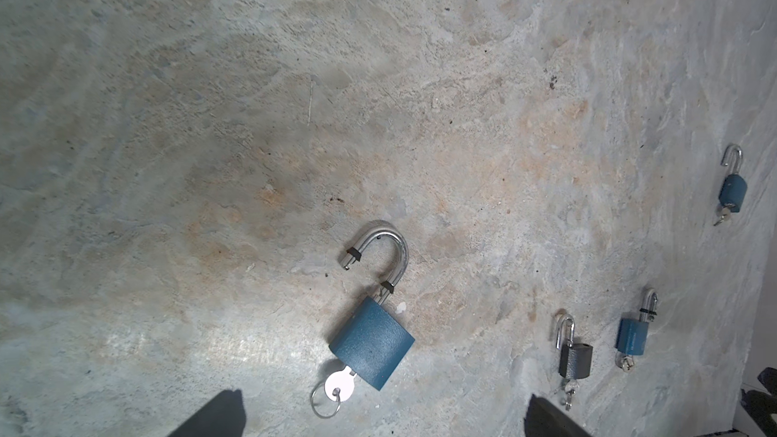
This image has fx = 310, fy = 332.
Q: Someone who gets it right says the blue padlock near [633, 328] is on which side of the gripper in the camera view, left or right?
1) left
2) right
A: 2
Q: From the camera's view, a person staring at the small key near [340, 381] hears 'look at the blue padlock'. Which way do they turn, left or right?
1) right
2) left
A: 1
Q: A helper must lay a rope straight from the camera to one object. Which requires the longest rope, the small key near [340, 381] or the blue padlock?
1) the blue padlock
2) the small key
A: 1
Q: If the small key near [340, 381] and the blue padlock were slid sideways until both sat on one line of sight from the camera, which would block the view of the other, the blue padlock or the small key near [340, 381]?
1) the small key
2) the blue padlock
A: 1
